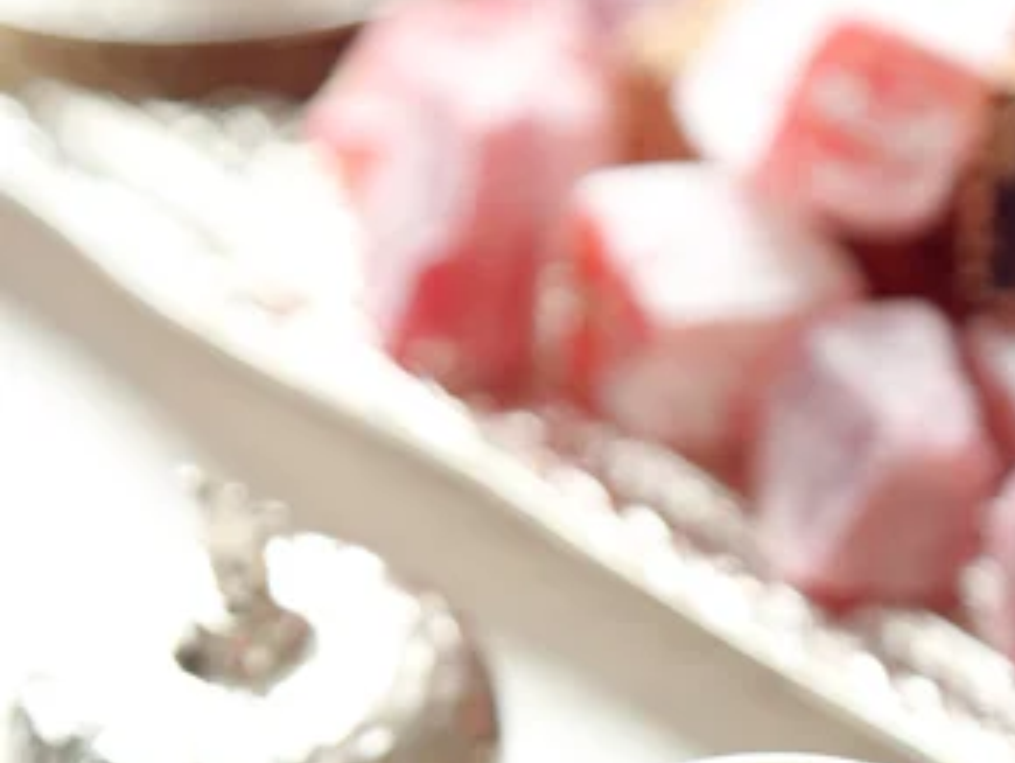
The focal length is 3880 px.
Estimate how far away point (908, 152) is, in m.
0.528
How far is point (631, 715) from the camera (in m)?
0.520
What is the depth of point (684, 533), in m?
0.528
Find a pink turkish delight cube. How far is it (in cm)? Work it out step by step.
Location: (484, 194)
Edges: (421, 369), (544, 12)
Apparent size = √((544 − 421)² + (369 − 12)²) = 378 px
Real size ≈ 5.3 cm
Depth = focal length × real size ÷ apparent size = 3880 × 5.3 ÷ 378 = 54.4 cm
